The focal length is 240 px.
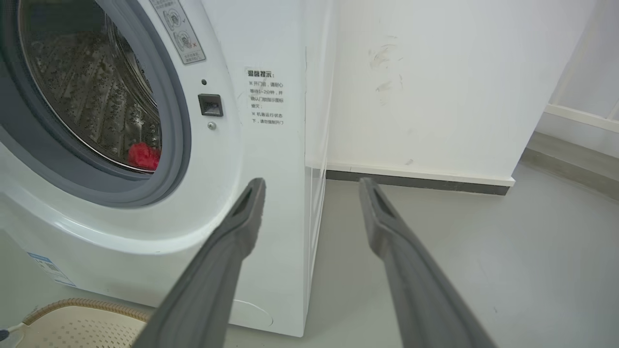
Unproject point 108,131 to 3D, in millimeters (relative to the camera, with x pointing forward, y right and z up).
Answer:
(550, -476, 98)

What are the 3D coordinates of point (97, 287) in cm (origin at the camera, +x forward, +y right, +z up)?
(50.1, -46.4, -25.3)

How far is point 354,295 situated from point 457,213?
0.493 metres

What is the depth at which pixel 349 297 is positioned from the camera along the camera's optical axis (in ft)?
1.849

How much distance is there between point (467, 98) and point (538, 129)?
0.859 meters

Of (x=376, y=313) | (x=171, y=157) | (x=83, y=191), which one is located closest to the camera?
(x=171, y=157)

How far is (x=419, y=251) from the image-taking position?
7.3 centimetres

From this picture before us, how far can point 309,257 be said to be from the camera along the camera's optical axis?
1.300 feet

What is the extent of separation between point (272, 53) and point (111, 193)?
0.337m

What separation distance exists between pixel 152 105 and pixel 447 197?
3.394 ft

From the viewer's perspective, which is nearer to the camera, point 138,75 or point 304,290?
point 304,290

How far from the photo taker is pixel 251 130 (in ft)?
0.756

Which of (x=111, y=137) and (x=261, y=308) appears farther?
(x=111, y=137)

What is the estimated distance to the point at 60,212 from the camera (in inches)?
15.54

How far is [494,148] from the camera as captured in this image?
31.21 inches

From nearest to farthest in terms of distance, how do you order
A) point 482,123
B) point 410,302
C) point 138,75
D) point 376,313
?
point 410,302
point 376,313
point 138,75
point 482,123

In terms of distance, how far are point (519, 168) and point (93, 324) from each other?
1501 mm

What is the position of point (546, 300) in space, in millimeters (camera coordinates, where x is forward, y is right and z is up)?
(544, 583, -313)

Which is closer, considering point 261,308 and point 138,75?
point 261,308

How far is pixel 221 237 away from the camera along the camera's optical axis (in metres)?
0.078

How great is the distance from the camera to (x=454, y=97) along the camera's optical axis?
741 millimetres

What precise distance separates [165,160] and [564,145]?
65.32 inches

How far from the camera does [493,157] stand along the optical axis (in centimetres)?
81.0
